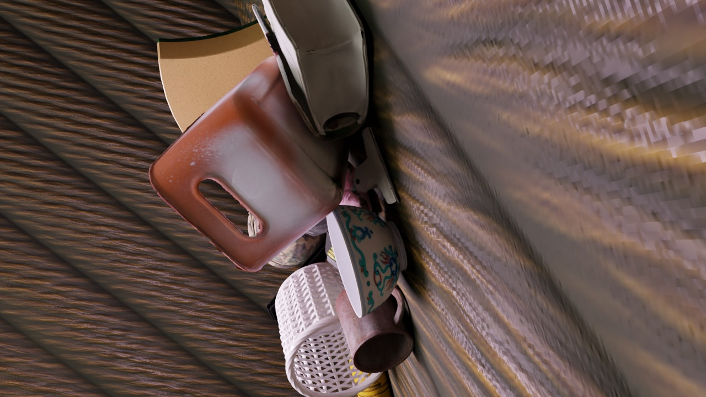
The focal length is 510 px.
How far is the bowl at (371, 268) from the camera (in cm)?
63.7
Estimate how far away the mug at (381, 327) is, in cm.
73.3
